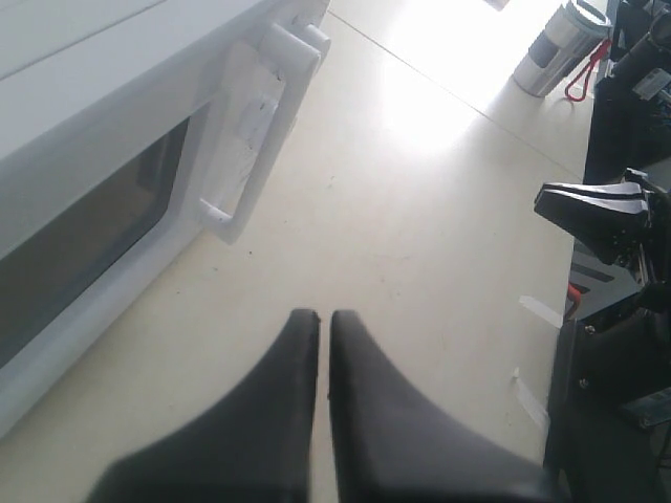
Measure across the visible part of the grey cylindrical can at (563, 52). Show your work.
Physical size ≈ 7.6 cm
Endpoints: (543, 30), (576, 65)
Size in the image = √((576 − 543)² + (65 − 30)²) = 48 px
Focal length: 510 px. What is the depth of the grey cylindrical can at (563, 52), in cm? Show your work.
Distance from the camera = focal length × physical size / size in the image = 510 × 7.6 / 48 = 80.8 cm
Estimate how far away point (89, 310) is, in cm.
34.3
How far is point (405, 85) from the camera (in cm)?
75.1
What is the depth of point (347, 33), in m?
0.778
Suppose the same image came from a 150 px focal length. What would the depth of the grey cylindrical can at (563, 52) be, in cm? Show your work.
Distance from the camera = focal length × physical size / size in the image = 150 × 7.6 / 48 = 23.8 cm
